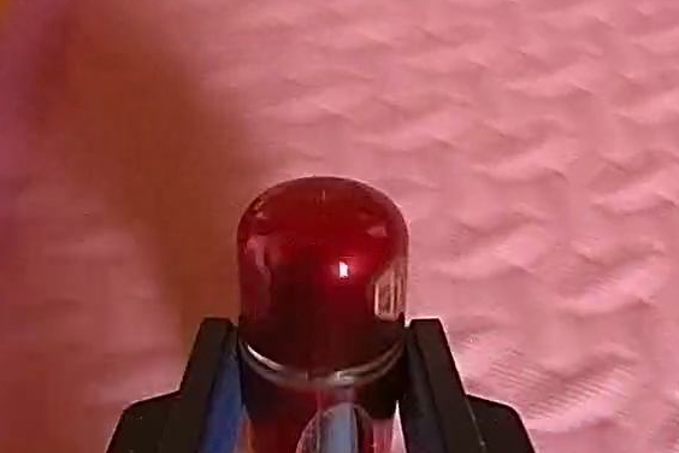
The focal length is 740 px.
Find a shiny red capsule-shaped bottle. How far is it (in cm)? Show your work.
Location: (324, 245)
Opposite edges: (241, 365), (401, 365)
Size in pixels = 401 − 241 = 160 px
Actual size ≈ 2.4 cm
Distance = focal length × actual size ÷ size in pixels = 740 × 2.4 ÷ 160 = 11.1 cm
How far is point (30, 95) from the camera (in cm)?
22.7
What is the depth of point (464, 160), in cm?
19.3
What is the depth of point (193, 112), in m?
0.215
